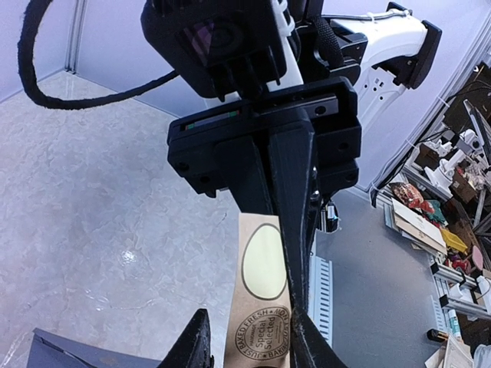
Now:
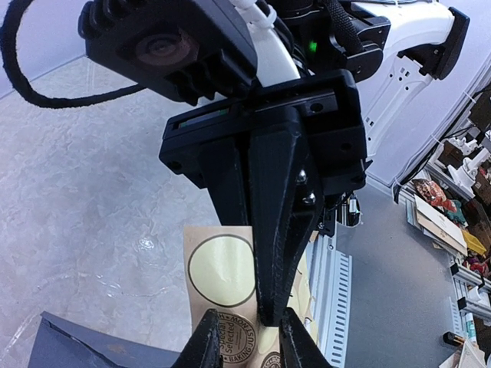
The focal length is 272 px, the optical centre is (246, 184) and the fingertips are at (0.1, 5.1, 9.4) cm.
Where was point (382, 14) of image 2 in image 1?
[359, 31]
